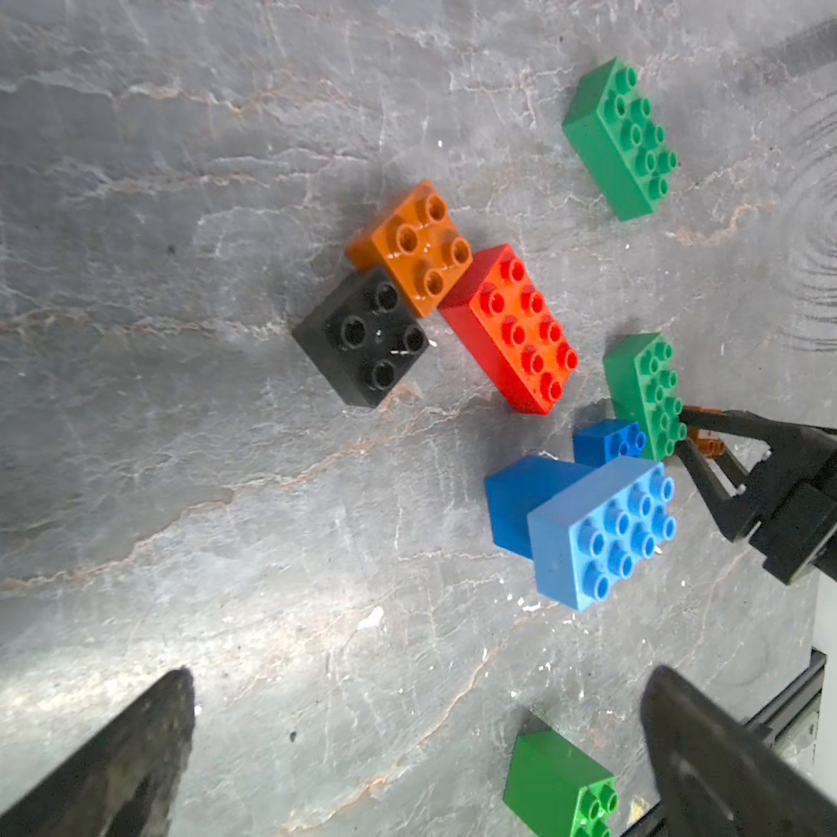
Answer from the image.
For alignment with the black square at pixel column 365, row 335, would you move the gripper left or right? Should be left.
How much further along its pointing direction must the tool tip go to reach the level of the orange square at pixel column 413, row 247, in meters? 0.100 m forward.
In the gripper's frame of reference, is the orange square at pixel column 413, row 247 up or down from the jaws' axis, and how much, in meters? Move 0.067 m up.
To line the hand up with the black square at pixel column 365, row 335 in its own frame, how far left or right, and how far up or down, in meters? It's 0.015 m left and 0.046 m up in the gripper's frame.
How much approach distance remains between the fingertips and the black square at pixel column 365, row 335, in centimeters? About 7.8 cm.
